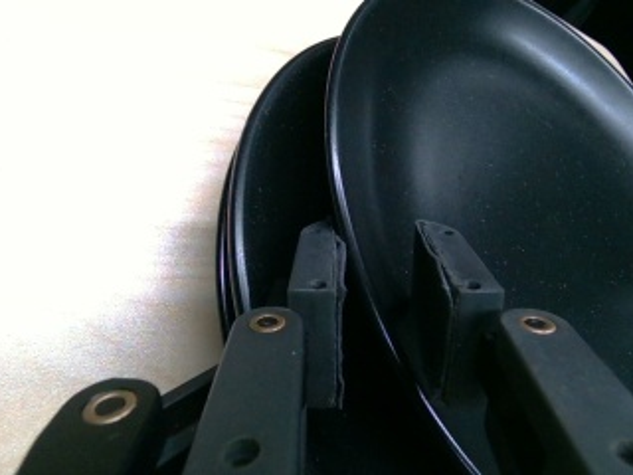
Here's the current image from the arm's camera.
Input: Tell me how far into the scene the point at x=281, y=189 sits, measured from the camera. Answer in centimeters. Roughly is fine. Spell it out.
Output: Eleven centimetres.
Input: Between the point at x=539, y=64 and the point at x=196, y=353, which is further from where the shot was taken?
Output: The point at x=539, y=64.
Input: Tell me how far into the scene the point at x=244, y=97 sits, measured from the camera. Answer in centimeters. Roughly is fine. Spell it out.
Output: Seventeen centimetres.
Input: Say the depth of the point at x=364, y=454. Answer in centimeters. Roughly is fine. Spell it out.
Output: Eight centimetres.
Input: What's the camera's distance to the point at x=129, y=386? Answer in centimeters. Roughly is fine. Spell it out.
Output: Six centimetres.
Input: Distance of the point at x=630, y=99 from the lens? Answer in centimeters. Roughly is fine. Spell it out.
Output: Twenty centimetres.
